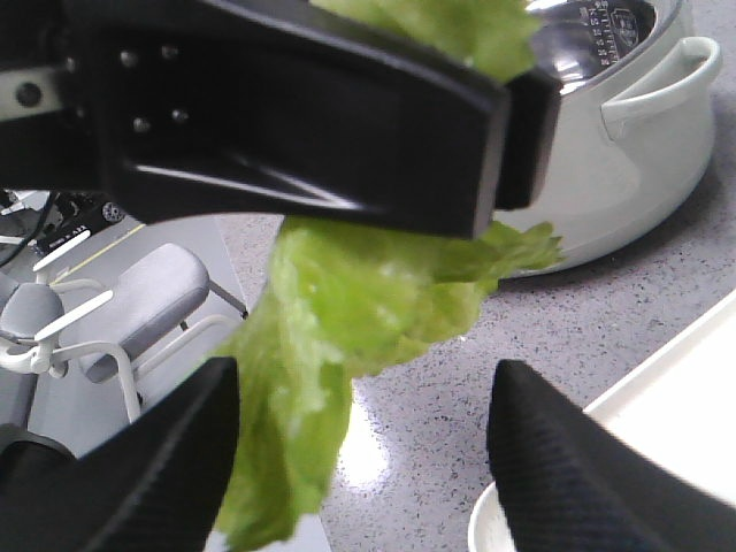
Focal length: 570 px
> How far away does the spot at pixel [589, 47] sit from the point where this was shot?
About 47.4 cm from the camera.
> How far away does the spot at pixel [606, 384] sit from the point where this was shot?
About 33.8 cm from the camera.
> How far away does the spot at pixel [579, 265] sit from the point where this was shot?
About 38.4 cm from the camera.
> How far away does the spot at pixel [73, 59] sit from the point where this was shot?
About 9.9 cm from the camera.
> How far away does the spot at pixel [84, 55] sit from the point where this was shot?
About 9.6 cm from the camera.
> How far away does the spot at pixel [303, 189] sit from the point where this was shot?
About 9.8 cm from the camera.
